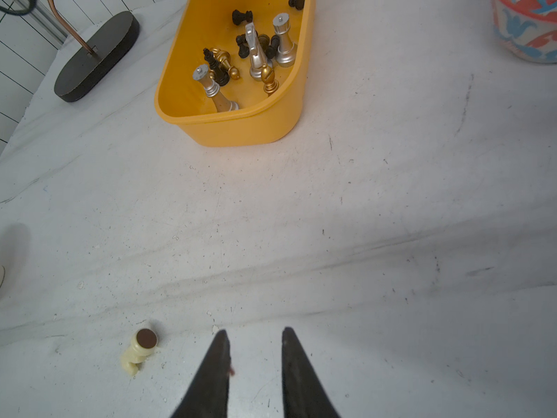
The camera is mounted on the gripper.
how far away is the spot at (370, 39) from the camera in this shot approx. 274 mm
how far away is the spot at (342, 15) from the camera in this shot approx. 300 mm
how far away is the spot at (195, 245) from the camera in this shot approx. 246 mm
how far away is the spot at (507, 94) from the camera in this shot approx. 215 mm
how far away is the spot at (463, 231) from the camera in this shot approx. 189 mm
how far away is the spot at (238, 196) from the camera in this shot approx. 252 mm
